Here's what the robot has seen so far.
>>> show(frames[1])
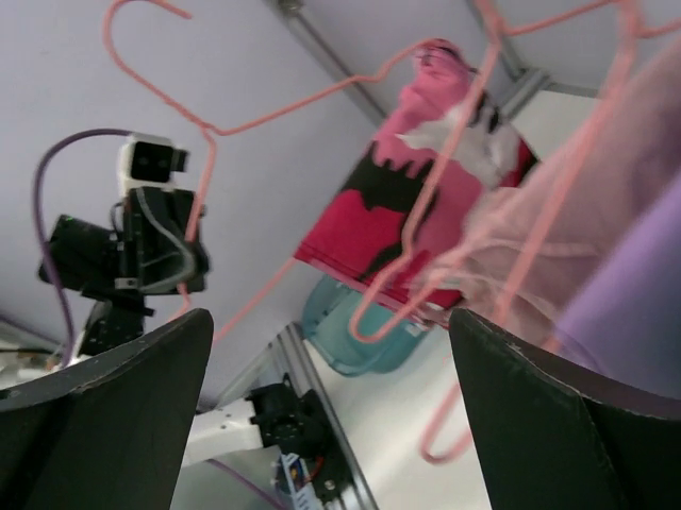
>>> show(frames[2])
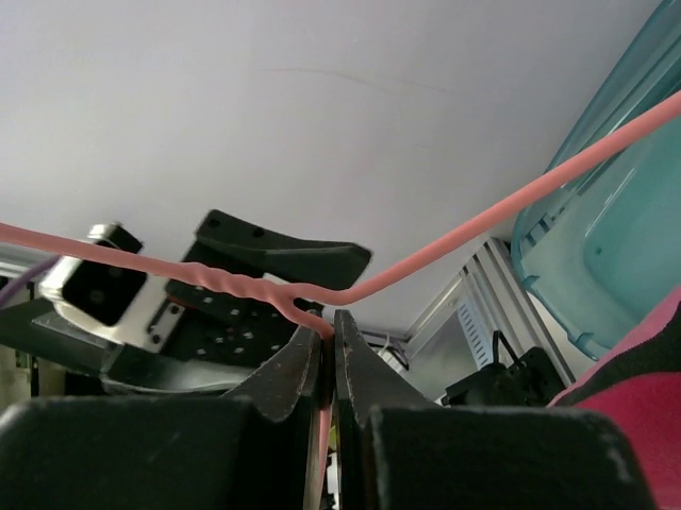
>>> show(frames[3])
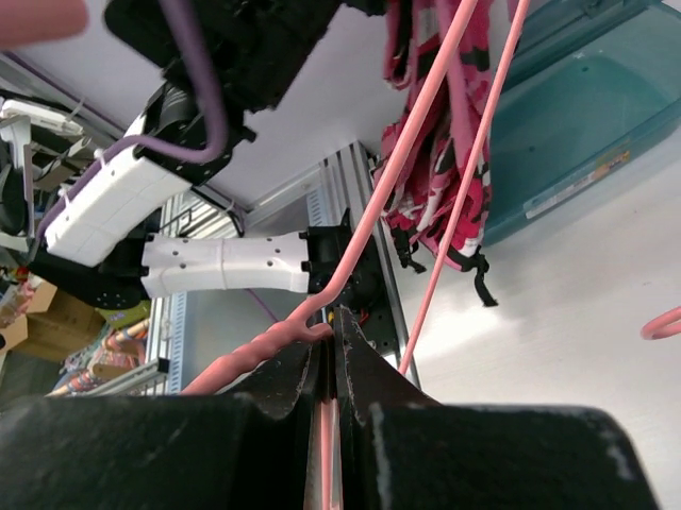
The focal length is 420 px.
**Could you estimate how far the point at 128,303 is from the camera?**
Its depth is about 48.2 cm.

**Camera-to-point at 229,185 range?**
82.4 cm from the camera.

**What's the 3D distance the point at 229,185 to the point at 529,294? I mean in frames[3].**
It's about 58.5 cm.

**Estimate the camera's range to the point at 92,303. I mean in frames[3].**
I'd estimate 46.9 cm.

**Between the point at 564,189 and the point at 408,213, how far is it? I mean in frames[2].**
approx 21.7 cm

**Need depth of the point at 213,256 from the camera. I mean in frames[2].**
It's roughly 24.8 cm from the lens.

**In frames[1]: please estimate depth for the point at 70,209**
69.2 cm.

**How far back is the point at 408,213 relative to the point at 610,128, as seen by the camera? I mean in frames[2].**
12.9 cm farther.

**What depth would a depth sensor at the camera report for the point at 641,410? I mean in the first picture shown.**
Close to 6.4 cm.

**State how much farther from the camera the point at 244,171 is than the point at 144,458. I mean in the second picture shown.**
53.2 cm farther.

